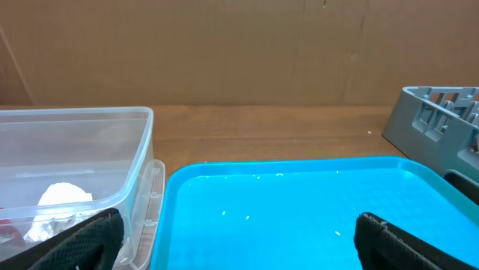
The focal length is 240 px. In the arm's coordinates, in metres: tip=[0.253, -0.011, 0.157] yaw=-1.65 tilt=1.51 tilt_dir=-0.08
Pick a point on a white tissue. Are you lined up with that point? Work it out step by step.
White tissue: at (63, 192)
Going straight down, the gripper lands: below the picture
Gap right in the picture ~ -0.193 m
Gap up in the picture ~ 0.140 m
Picture right, in the arm's axes = (cos(yaw), sin(yaw)) = (cos(-1.65), sin(-1.65)) = (-0.079, -0.997)
Picture up, in the arm's axes = (-sin(yaw), cos(yaw)) = (0.997, -0.079)
Move = gap right * picture right + gap up * picture up = -0.193 * (-0.079, -0.997) + 0.140 * (0.997, -0.079) = (0.155, 0.181) m
Goal = tip + move = (0.253, -0.011) + (0.155, 0.181) = (0.408, 0.170) m
Distance to move = sqrt(0.155**2 + 0.181**2) = 0.238 m
Lined up (within 0.02 m)? 0.238 >= 0.02, so no
